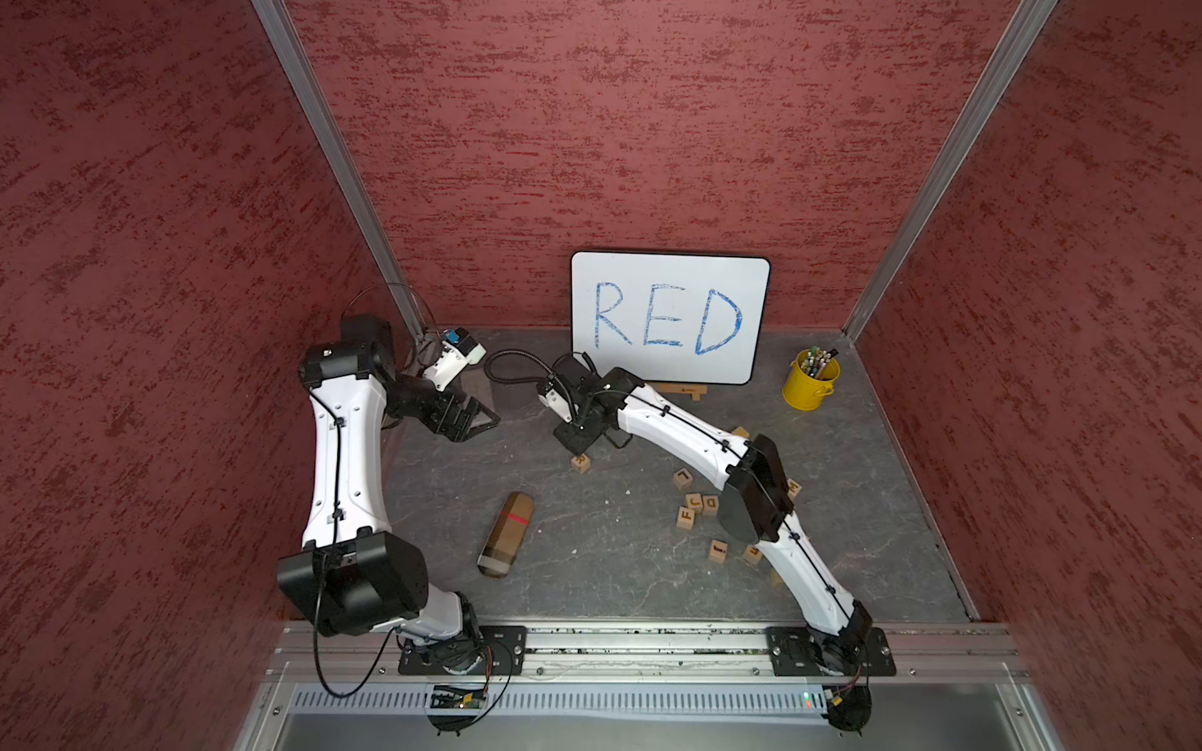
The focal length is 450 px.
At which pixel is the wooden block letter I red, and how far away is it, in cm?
(719, 551), 84.0 cm
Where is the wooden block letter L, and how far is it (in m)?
(682, 479), 0.928 m
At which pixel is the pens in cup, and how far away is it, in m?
(816, 360), 0.944 m
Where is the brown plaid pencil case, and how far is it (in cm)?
(507, 536), 85.4 cm
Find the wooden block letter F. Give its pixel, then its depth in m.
(686, 517), 0.877 m
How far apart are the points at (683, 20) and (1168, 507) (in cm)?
93.8
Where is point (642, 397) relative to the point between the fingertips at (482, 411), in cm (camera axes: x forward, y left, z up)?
-9.8, -25.6, 2.9
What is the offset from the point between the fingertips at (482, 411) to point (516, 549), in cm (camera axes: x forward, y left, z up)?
10.1, -3.5, -26.6
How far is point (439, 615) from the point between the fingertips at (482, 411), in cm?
29.6
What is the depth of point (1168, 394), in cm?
55.4
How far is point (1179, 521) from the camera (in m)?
0.54
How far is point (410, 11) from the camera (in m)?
0.72
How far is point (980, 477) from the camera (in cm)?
83.9
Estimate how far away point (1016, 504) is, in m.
0.76
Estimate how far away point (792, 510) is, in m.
0.62
